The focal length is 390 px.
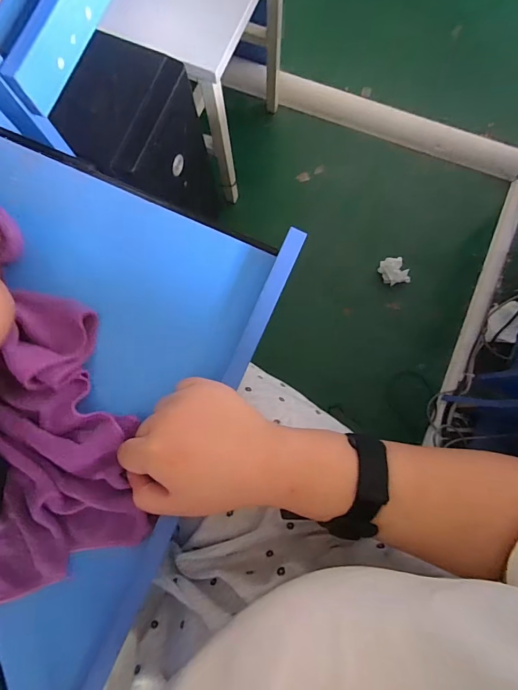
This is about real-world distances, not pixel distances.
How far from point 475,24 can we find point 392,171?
1.673 ft

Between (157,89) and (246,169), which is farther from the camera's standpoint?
(246,169)

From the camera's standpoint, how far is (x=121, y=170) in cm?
51.7

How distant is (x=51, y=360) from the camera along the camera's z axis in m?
0.305

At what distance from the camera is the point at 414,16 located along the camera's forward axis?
107.1 centimetres

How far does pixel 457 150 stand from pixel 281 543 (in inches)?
41.69

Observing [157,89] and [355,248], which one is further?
[355,248]

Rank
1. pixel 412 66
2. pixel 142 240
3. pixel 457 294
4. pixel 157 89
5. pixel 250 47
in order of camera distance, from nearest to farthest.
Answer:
pixel 142 240, pixel 157 89, pixel 250 47, pixel 457 294, pixel 412 66

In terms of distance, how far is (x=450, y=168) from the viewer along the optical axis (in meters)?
0.962

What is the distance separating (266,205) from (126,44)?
558 millimetres

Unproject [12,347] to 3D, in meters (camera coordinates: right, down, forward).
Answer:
(-0.189, 0.002, 0.298)

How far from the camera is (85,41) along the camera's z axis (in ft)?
1.351

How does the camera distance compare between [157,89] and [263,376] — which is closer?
[263,376]

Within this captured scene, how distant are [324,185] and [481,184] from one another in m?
0.388

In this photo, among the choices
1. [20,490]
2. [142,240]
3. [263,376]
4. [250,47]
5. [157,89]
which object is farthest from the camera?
[250,47]

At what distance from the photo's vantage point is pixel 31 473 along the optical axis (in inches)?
11.81

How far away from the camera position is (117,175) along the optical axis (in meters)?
0.519

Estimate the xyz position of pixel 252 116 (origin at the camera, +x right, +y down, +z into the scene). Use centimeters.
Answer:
(-1.7, -61.9, 105.2)

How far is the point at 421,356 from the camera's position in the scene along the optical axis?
0.955 metres

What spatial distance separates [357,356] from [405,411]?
0.175 meters

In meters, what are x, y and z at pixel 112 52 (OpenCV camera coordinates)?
(-0.203, -0.404, 0.538)

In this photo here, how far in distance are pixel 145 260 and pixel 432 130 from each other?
0.986 meters

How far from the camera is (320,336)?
1062mm
